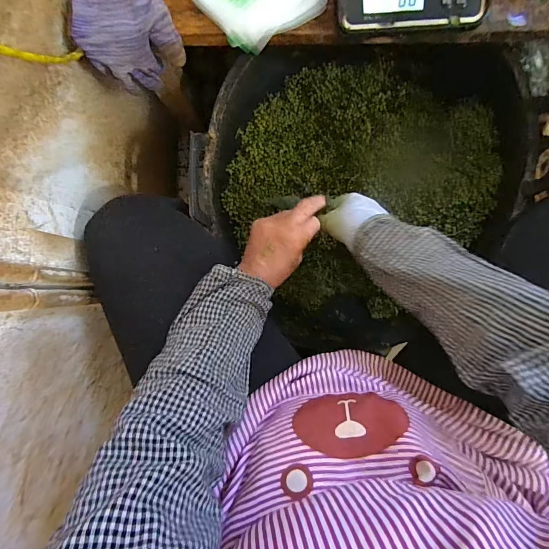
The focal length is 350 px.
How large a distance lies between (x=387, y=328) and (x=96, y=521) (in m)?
0.440

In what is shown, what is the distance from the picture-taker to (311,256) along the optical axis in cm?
61.2

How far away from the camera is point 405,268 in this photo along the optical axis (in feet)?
1.156

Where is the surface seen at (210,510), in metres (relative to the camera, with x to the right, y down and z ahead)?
(-0.046, 0.169, 0.263)

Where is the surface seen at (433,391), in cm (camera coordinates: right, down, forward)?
(16.7, 12.1, 38.5)

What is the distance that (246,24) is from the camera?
1.183 ft

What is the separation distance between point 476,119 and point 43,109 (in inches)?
22.62

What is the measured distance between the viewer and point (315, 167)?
0.594 meters

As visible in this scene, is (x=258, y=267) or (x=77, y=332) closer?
(x=258, y=267)

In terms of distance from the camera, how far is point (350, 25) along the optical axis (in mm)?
353

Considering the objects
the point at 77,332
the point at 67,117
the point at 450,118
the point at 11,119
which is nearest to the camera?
the point at 11,119

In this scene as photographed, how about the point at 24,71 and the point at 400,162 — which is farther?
the point at 400,162

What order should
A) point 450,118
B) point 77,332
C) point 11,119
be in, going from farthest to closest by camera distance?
1. point 450,118
2. point 77,332
3. point 11,119

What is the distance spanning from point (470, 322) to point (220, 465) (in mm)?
243

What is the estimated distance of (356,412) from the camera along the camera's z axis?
1.094 ft

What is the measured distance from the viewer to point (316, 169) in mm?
593

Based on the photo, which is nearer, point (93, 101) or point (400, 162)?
point (93, 101)

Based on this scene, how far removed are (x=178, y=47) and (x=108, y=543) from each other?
0.439 metres

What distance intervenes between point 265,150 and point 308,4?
0.237 metres

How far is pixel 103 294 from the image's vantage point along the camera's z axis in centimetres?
40.9

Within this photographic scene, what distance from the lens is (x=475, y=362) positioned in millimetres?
311

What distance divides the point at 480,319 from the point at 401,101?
420 millimetres

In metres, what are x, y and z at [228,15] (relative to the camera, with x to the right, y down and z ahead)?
(-0.050, -0.280, 0.361)
